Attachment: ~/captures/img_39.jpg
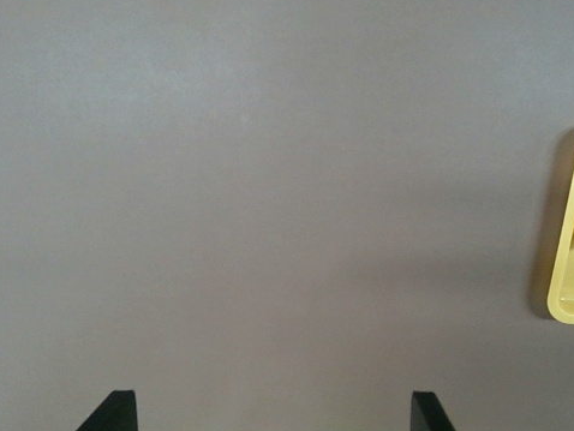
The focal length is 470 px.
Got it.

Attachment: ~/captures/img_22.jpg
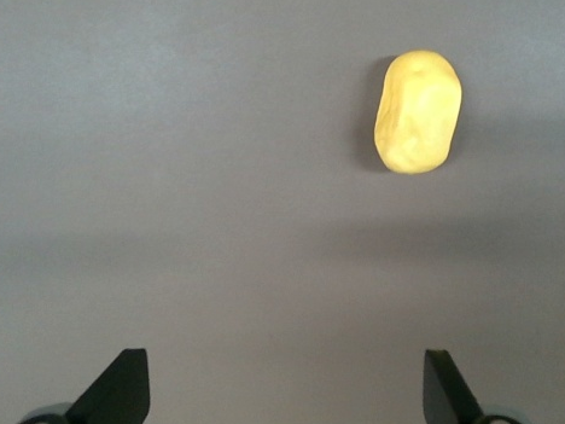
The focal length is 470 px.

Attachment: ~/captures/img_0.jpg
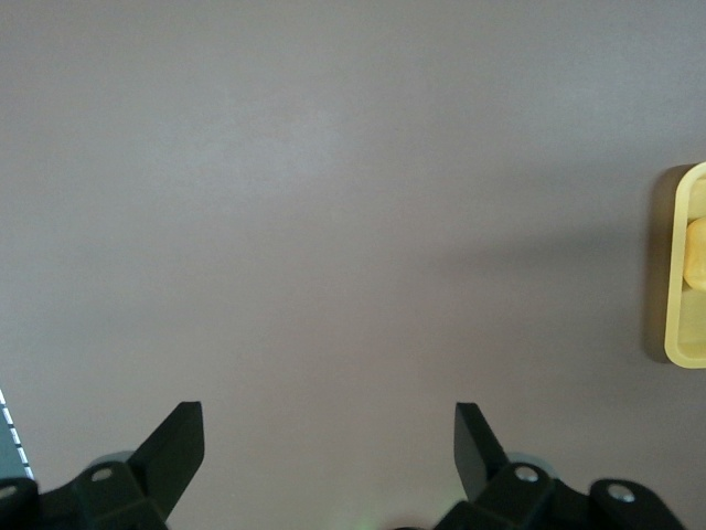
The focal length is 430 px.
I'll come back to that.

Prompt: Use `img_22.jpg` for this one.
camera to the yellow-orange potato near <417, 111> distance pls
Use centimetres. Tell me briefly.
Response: 32.8 centimetres or so.

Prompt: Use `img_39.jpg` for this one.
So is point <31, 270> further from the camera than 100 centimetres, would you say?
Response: nope

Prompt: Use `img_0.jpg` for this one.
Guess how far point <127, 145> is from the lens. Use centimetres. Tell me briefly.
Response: About 59.6 centimetres from the camera.

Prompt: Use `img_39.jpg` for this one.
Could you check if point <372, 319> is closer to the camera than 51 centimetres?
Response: nope

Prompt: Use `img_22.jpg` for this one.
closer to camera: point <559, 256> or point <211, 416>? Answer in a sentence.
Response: It looks like point <559, 256> is nearer.

